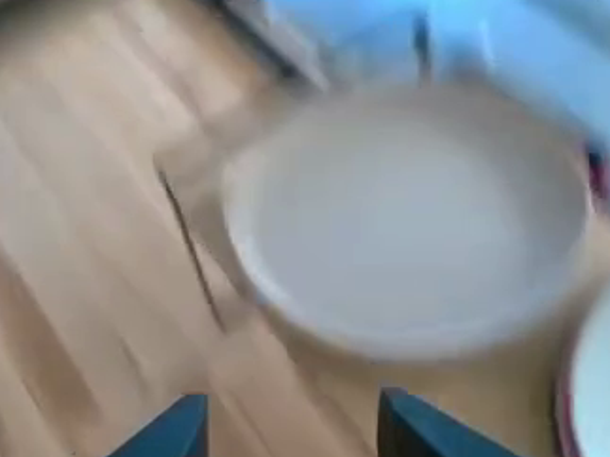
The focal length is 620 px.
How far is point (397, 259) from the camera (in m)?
0.32
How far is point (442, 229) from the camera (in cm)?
32.3
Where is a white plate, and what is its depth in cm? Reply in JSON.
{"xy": [405, 197], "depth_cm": 33.9}
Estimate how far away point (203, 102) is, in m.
0.60
